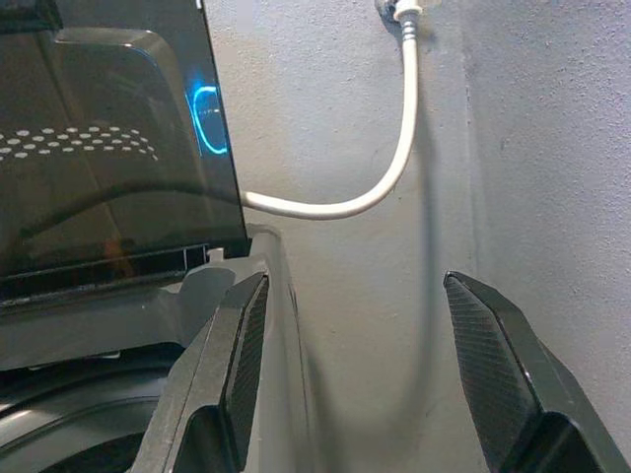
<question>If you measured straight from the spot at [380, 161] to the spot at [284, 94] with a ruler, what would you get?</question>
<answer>16.9 centimeters</answer>
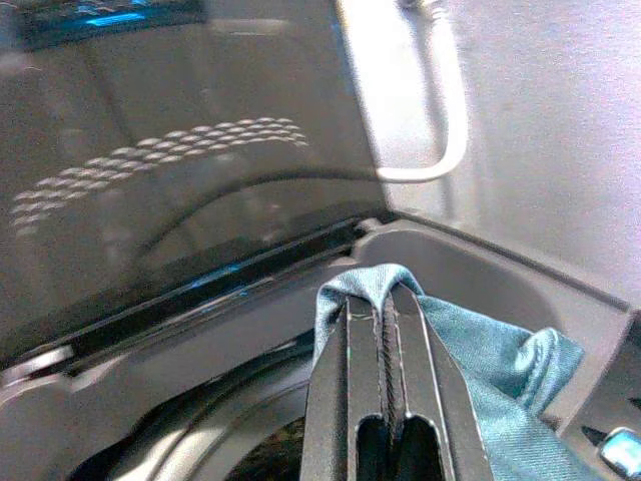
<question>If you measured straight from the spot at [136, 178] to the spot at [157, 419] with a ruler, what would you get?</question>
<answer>25.0 centimeters</answer>
